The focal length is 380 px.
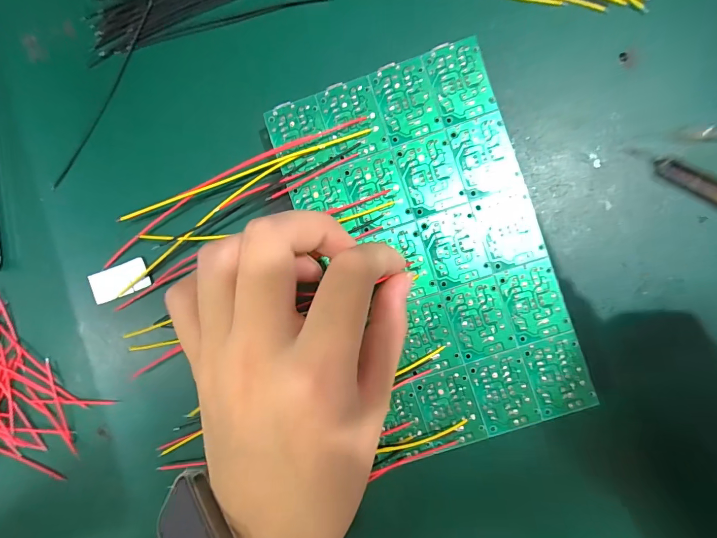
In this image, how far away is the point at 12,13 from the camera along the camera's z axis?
0.636 ft

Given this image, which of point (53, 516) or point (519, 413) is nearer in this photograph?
point (519, 413)

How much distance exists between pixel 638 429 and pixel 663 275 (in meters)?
0.08

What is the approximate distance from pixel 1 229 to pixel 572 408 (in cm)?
29.7

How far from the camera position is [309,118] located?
175 mm

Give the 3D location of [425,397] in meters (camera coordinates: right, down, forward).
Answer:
(0.031, 0.059, 0.175)

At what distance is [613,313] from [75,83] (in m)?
0.29

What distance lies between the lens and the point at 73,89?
19.5 centimetres

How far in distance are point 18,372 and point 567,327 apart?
0.27 metres

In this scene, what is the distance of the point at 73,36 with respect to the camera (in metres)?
0.19

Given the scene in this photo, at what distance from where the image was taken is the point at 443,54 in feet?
0.56

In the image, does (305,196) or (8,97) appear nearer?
(305,196)

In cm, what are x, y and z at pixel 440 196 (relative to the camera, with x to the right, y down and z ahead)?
(3.8, -3.3, 17.4)

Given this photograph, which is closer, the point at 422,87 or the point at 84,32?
the point at 422,87

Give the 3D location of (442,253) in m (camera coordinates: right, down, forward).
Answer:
(0.039, -0.007, 0.174)

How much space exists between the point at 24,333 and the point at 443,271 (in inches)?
8.66

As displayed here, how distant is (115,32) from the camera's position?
0.19 metres

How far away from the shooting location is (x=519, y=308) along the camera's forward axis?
172 millimetres

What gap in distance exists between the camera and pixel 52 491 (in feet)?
0.66

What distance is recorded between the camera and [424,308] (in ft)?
0.57
